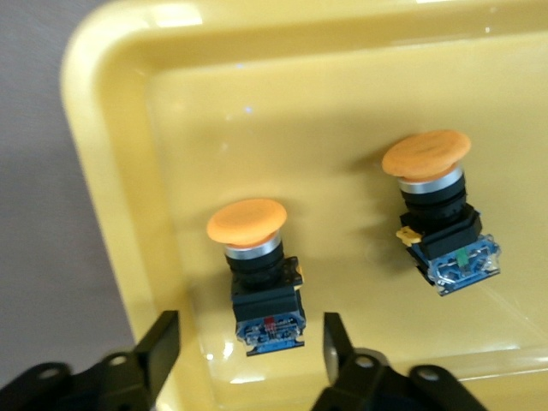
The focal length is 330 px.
Tell me the distance between the camera and the surface at [137, 72]. (in centimetres) Answer in a sentence.
That's 14.3 centimeters.
Give a pixel on a yellow-orange cap, and its distance along the optical axis in centimetres. Not visible? Then just say null.
[247, 222], 15.9 centimeters
I want to know how far the tray at [342, 112] is from the camera. (in centimetres) Tell me briefly. Not visible? Then just say null.
Roughly 16.8 centimeters.
How far is the surface at [396, 333] from where the picture was taken? (in centimetres) Tell me briefly.
Around 21.6 centimeters.
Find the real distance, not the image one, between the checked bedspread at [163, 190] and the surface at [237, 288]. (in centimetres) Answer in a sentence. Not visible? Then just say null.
null
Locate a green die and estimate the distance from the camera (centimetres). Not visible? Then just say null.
null
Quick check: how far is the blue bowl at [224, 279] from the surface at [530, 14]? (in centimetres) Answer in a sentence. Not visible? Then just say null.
null
